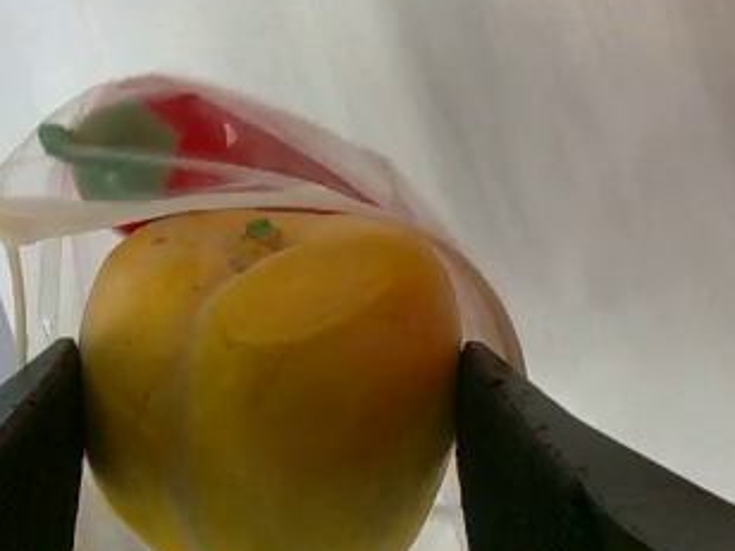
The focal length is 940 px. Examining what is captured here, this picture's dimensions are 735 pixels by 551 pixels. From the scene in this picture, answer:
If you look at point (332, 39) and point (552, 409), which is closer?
point (552, 409)

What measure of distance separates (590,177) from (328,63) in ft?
0.415

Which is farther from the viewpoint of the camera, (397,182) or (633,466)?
(397,182)

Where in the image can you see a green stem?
[122,151]

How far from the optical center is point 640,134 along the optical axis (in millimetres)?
273

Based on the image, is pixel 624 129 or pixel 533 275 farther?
pixel 533 275

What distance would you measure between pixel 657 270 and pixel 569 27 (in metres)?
0.077

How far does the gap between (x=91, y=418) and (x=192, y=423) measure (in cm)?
1.8

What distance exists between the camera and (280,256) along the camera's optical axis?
0.444 ft

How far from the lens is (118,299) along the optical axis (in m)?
0.139

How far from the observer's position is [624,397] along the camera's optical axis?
0.297 meters

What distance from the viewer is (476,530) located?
132 mm

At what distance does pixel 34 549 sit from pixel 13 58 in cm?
56.5

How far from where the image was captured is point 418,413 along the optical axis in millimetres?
139

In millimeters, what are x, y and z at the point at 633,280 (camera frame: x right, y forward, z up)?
(78, 286, 0)

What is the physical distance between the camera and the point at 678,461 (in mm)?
288

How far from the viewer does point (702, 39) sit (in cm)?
25.5

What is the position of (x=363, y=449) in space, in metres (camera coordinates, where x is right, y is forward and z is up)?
(-0.001, 0.134, -0.025)

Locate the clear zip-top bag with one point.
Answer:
[8, 211]
